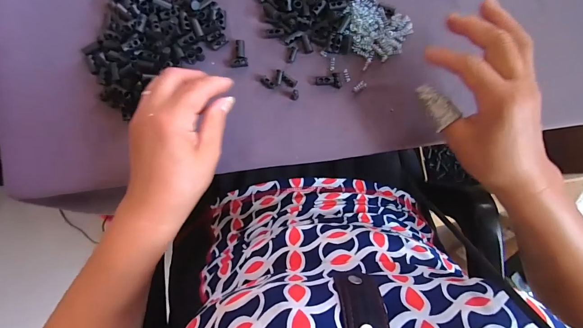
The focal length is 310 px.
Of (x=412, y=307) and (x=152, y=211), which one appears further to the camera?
(x=152, y=211)

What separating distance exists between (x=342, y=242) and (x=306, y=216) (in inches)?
2.81

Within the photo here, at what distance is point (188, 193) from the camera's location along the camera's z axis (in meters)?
0.256

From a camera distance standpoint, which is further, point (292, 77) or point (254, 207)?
point (254, 207)

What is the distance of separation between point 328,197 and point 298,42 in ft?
0.578

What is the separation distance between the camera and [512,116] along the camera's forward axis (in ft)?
0.776

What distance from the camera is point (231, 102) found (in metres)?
0.290

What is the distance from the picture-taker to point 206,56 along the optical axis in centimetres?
33.3

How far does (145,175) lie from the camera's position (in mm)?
244

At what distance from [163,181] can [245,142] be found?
10.9 cm

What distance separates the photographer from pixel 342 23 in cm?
32.8

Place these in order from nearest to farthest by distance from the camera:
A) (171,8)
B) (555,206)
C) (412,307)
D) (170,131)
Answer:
(412,307) < (170,131) < (555,206) < (171,8)

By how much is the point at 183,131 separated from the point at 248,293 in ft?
0.419

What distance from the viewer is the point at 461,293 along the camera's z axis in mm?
217

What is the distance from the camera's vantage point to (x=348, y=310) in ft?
0.664

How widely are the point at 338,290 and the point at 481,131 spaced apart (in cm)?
17.0

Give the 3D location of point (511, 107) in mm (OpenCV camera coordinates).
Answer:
(163, -42, 232)

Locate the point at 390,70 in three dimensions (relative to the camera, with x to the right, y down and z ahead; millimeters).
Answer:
(107, -101, 340)

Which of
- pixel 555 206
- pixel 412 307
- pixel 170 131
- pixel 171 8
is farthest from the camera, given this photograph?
pixel 171 8

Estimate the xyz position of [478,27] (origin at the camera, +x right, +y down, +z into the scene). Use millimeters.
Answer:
(152, -111, 254)

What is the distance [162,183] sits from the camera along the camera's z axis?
0.244 meters

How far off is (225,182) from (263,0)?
0.705ft

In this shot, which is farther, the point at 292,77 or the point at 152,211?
the point at 292,77
